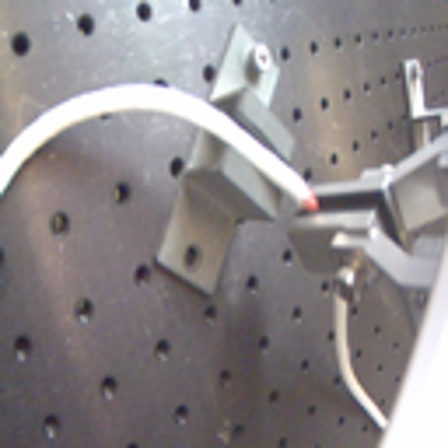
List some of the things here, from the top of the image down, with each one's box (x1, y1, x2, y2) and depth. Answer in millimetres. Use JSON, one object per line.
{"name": "gray metal bracket", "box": [158, 24, 294, 294], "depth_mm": 135}
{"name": "gray metal bracket", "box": [402, 60, 448, 150], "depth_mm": 265}

